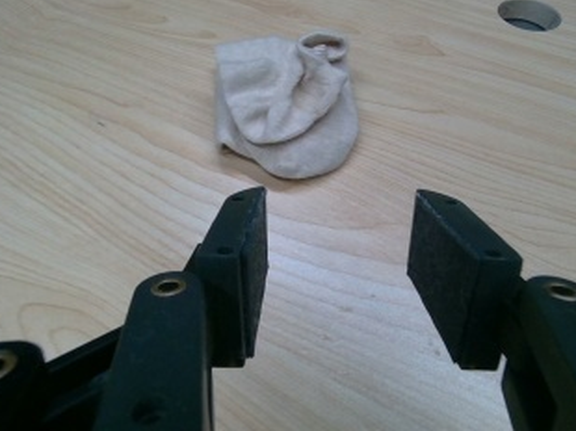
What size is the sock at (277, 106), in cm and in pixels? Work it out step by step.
Real size ~ 8.3 cm
Edge pixels: (216, 106), (355, 106)
Apparent size = 355 - 216 = 139 px
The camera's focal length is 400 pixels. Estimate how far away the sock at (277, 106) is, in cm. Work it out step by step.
Depth = focal length * real size / apparent size = 400 * 8.3 / 139 = 23.9 cm
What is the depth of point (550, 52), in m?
0.30
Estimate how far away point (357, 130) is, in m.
0.24
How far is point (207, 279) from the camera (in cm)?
7.6
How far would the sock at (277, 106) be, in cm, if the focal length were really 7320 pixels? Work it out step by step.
Depth = focal length * real size / apparent size = 7320 * 8.3 / 139 = 437.1 cm
